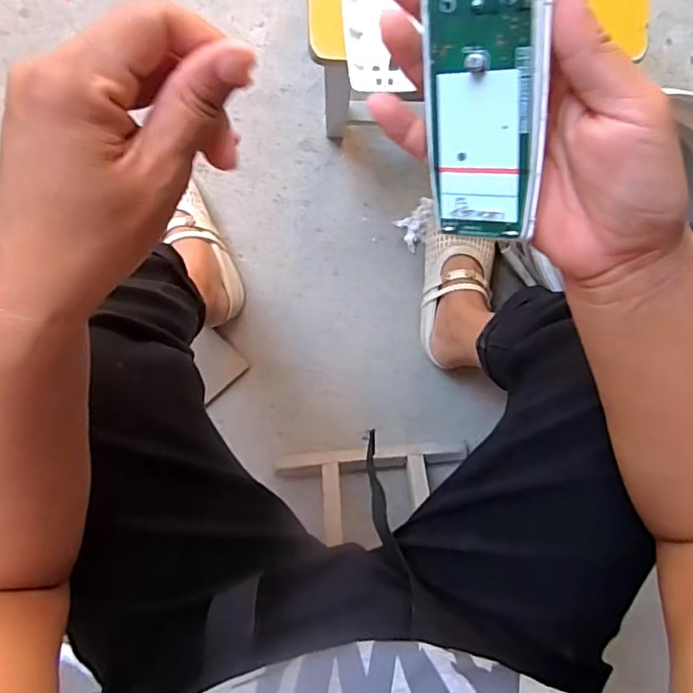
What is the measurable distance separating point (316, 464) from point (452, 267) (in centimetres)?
35.4

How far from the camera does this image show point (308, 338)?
84.4 centimetres

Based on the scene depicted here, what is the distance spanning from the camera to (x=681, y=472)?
287mm

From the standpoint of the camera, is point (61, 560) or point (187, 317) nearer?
point (61, 560)

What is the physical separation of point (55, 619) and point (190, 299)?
1.015ft

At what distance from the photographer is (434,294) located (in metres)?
0.768

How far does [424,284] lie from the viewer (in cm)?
79.4

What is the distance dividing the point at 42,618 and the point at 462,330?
53.9cm

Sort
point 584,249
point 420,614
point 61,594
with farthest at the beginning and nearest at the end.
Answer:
point 420,614 → point 61,594 → point 584,249

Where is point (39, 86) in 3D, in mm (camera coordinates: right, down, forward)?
(-103, -89, 182)

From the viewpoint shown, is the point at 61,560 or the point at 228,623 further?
the point at 228,623

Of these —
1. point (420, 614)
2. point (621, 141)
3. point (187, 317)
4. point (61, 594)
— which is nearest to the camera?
point (621, 141)

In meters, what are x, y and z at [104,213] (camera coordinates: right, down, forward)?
(-0.086, -0.049, 0.199)

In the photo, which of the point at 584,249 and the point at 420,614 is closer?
the point at 584,249

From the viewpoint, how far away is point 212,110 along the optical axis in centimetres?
20.7

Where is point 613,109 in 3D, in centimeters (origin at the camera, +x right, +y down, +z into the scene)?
(10.1, -9.1, 19.4)

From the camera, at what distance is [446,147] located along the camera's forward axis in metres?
0.223

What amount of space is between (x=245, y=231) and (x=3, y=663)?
59.6 centimetres

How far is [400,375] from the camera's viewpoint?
0.844 m

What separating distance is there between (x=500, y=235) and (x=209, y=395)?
65.8 centimetres

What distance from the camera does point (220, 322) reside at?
775mm

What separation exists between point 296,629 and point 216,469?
129mm

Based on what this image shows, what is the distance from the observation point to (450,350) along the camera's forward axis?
0.745m
